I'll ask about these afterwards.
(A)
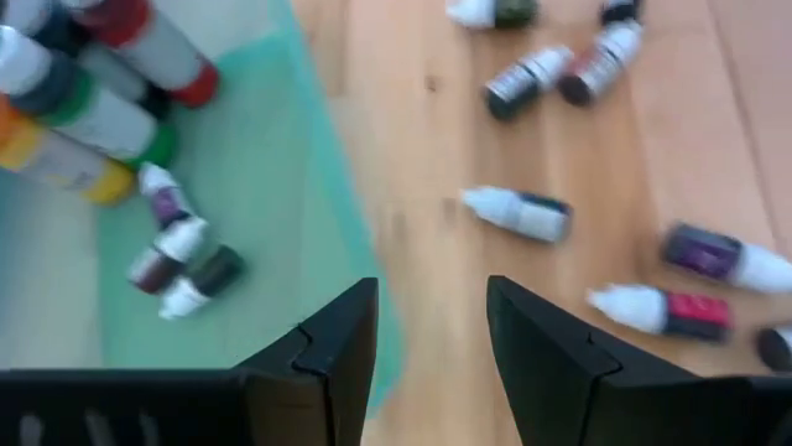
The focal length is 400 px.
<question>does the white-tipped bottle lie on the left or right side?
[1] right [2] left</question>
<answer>[1] right</answer>
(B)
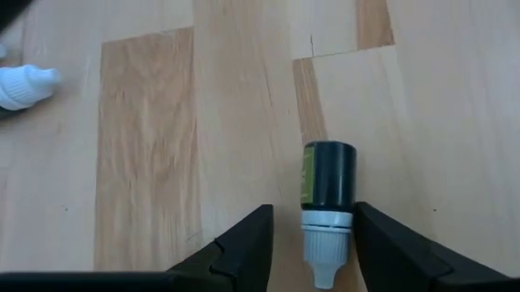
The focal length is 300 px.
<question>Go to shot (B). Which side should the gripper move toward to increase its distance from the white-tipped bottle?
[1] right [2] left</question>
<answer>[1] right</answer>
